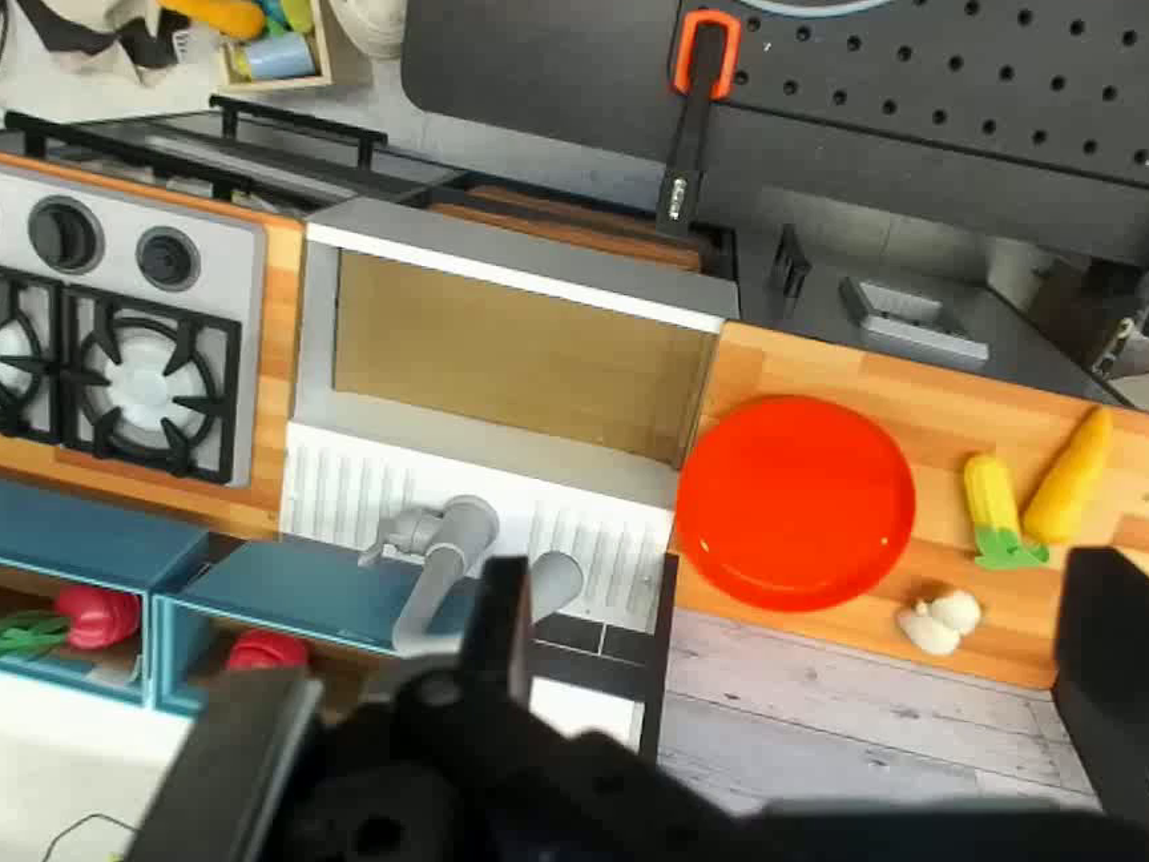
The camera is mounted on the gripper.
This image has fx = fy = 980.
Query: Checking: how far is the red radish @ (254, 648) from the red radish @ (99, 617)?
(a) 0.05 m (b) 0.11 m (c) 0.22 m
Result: (b)
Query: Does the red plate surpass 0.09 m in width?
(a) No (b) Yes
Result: (b)
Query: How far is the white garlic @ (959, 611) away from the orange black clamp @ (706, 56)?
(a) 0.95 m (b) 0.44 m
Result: (b)
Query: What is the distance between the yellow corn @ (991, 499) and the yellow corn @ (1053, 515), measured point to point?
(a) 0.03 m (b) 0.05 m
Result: (b)
